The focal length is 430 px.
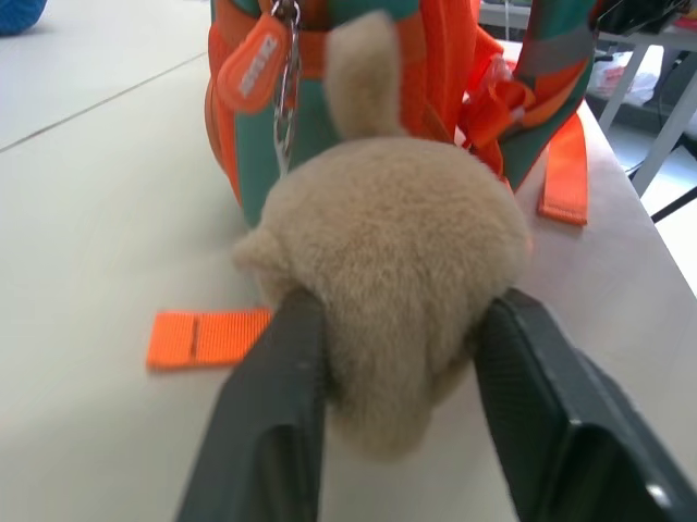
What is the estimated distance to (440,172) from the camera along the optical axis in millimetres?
86

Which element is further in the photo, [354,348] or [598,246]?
[598,246]

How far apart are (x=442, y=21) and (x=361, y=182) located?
0.206 feet

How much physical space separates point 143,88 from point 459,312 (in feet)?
1.11

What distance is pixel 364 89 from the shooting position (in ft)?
0.30

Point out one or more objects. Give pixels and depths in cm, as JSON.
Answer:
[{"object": "orange tag", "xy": [253, 64], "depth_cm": 11.7}, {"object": "tan plush bear", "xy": [387, 261], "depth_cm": 7.9}]

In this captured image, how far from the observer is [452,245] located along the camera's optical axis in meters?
0.08

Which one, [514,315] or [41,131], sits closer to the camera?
[514,315]

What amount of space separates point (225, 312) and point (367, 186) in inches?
3.95

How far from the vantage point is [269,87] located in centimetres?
11.9

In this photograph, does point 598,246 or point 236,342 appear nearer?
point 236,342

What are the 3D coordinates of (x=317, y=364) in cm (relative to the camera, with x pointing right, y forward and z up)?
(-0.5, 6.7, -1.6)

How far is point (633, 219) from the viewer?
254mm

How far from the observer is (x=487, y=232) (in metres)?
0.08

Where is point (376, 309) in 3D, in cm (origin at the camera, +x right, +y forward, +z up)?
(0.5, 7.8, -0.8)

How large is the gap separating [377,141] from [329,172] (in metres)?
0.01

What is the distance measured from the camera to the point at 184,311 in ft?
0.54

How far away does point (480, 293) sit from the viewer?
0.08 meters
